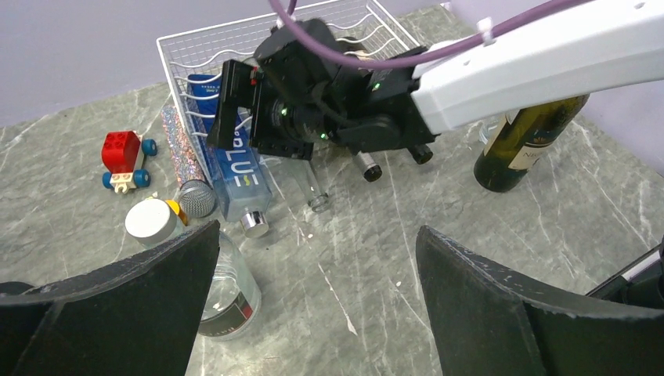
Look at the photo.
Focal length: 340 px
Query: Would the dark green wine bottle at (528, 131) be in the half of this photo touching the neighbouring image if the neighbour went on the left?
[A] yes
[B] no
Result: [B]
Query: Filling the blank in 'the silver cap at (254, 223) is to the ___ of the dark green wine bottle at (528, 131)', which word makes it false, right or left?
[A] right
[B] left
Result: [A]
